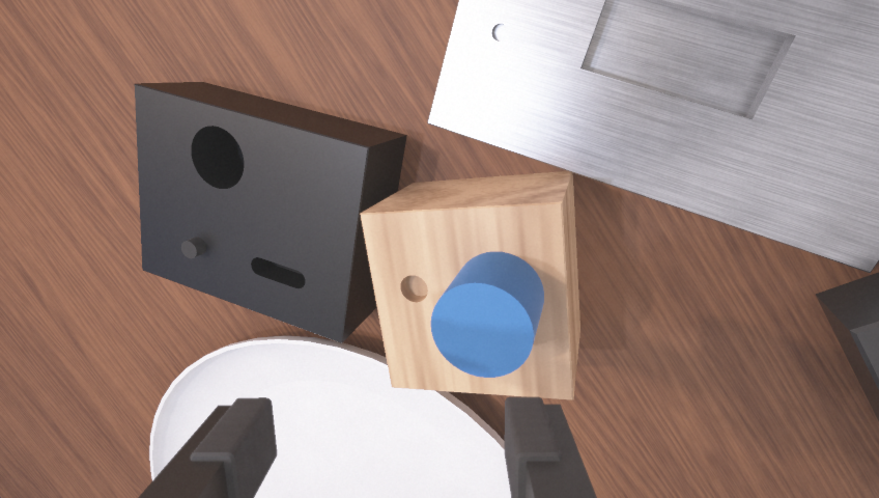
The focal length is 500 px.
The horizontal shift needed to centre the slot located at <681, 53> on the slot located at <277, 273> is 7.1 inches.
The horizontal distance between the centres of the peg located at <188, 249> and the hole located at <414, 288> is 4.4 inches.
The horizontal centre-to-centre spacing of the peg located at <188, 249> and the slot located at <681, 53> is 8.4 inches.
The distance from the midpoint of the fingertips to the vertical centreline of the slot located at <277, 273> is 3.6 inches.
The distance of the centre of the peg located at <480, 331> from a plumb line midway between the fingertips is 0.4 inches.
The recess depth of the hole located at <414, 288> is 0.2 inches.
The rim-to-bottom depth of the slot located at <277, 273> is 0.5 inches.
